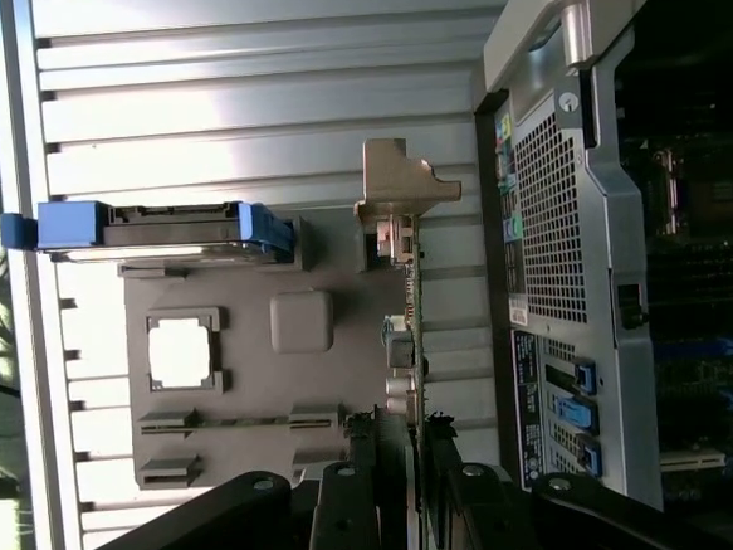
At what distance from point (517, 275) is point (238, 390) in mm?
223

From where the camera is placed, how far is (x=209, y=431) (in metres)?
0.374

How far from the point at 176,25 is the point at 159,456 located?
1.085 feet

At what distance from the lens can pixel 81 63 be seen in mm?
387

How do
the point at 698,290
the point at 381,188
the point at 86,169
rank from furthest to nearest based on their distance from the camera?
the point at 86,169, the point at 698,290, the point at 381,188

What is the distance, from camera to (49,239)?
0.222 metres

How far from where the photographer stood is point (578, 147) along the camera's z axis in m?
0.236

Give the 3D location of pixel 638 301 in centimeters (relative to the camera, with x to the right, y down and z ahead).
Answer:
(12.0, 1.2, 21.5)

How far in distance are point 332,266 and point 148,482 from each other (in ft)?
0.676

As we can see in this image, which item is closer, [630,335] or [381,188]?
[381,188]

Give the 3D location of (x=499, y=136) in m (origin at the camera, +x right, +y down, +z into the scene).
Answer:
(0.096, -0.099, 0.358)

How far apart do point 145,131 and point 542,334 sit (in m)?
0.327

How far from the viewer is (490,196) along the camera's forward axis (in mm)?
365

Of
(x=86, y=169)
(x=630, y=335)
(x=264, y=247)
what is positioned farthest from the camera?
(x=86, y=169)

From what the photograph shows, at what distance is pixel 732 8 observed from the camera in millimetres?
283

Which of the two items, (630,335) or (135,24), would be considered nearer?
(630,335)

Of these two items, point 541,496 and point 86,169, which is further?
point 86,169

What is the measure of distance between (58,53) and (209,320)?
240 millimetres

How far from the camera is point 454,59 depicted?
1.256 ft

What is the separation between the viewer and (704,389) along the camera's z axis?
0.363 meters

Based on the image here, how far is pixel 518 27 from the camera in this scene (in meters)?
0.262

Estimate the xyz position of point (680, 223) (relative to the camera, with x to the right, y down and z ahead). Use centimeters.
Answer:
(23.2, -3.8, 36.1)

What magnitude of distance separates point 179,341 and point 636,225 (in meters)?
0.303
